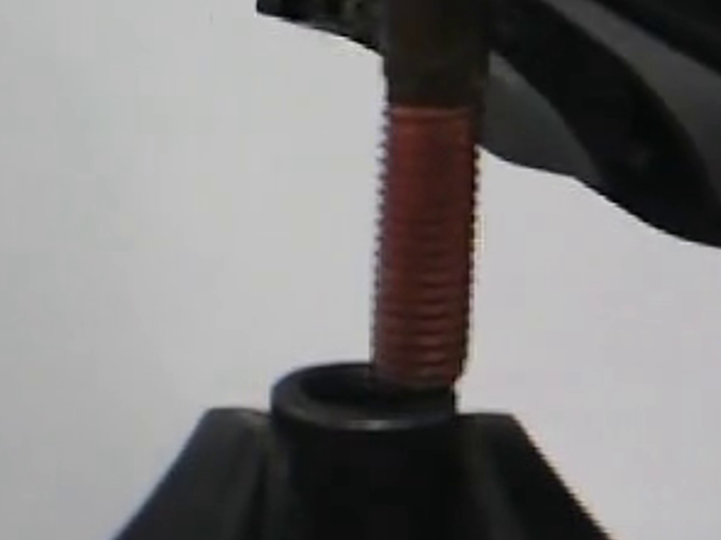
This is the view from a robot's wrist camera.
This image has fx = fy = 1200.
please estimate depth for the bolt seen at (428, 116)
0.106 m
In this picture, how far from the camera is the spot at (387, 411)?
0.105 m
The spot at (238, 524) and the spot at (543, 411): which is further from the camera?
the spot at (543, 411)
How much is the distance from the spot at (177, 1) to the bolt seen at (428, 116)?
0.704 m
